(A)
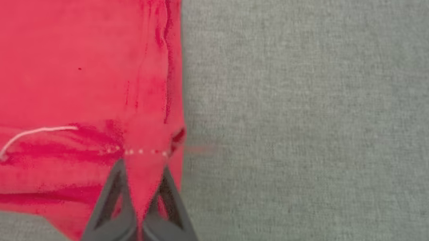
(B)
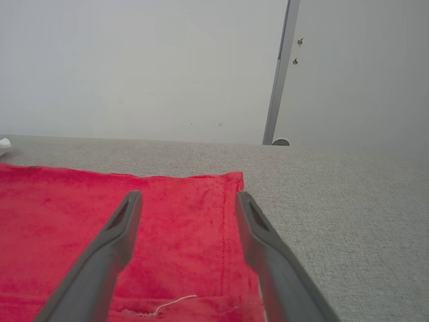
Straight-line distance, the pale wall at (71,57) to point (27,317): 19.7 in.
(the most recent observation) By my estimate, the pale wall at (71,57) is 18.2 in from the camera.
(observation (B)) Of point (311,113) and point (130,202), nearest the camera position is point (130,202).
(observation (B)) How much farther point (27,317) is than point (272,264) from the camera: 2.0 in.
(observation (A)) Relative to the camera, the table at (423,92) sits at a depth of 8.7 in.
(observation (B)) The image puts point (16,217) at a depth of 7.4 in.
